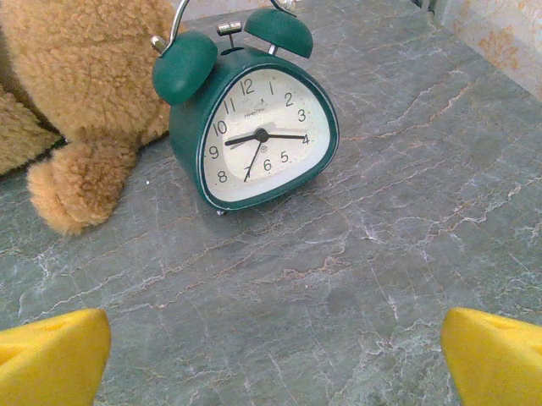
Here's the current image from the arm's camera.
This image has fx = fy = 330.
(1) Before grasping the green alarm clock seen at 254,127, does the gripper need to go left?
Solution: Yes.
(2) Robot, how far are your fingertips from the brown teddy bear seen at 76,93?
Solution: Looks like 185 millimeters.
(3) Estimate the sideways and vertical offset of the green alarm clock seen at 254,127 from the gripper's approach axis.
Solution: Move 10 millimeters left and 33 millimeters up.
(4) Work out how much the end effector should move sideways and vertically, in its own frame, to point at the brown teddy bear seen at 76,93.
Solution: The gripper should go 118 millimeters left and 44 millimeters up.
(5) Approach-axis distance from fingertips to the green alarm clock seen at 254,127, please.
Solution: Around 98 millimeters forward.
